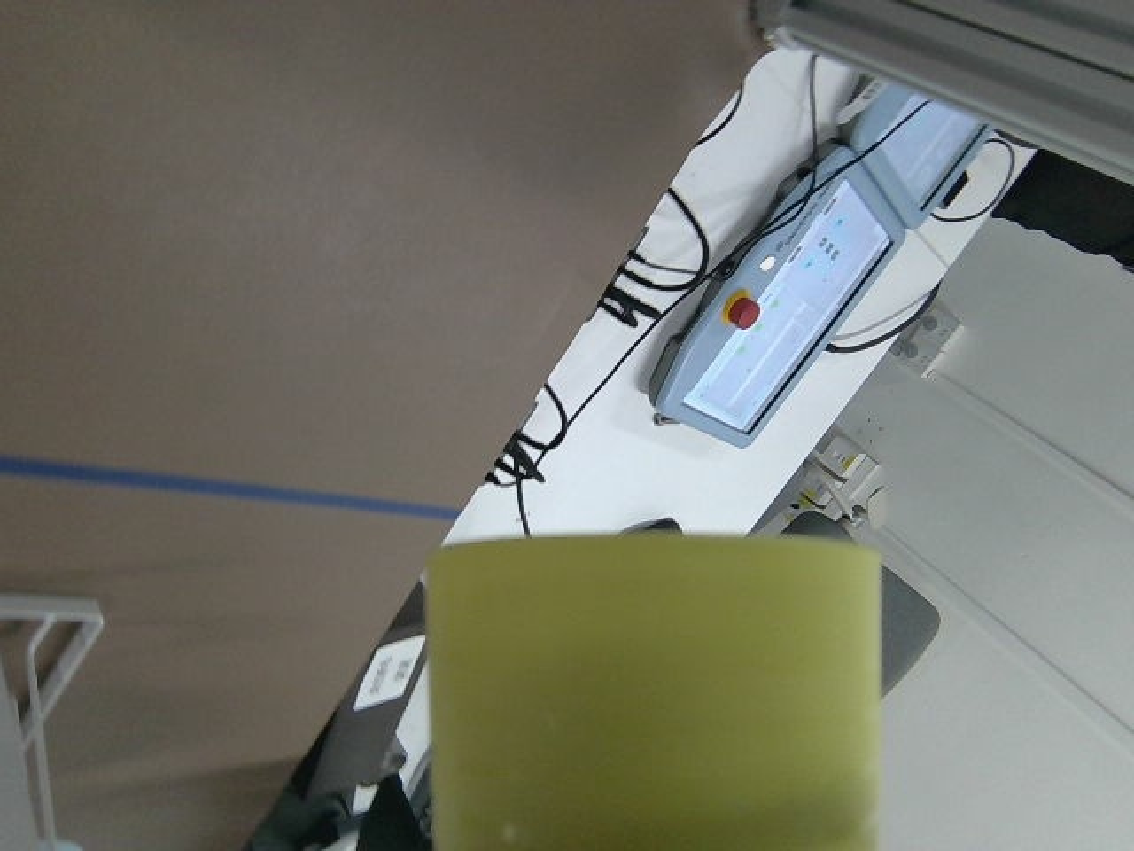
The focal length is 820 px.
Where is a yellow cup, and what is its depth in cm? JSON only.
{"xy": [651, 692], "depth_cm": 9.7}
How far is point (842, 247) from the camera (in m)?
0.825
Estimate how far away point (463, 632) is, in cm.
11.3
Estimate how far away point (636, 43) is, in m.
0.434
